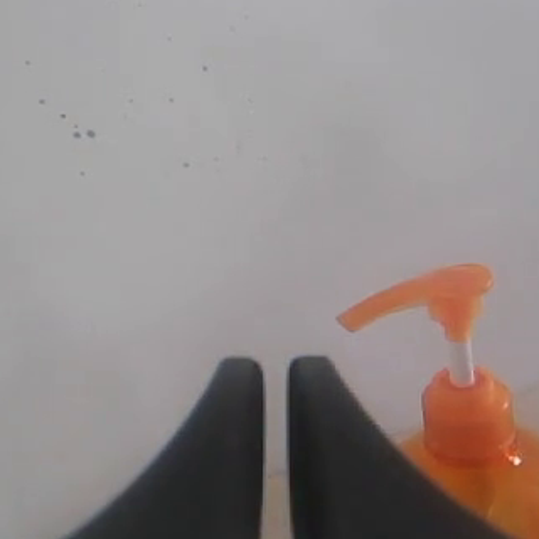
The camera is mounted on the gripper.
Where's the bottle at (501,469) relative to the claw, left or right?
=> right
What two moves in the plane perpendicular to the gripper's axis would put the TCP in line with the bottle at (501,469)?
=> right by 3.6 in, then down by 5.6 in
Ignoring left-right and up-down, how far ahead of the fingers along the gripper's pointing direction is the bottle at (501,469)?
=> 7.3 in
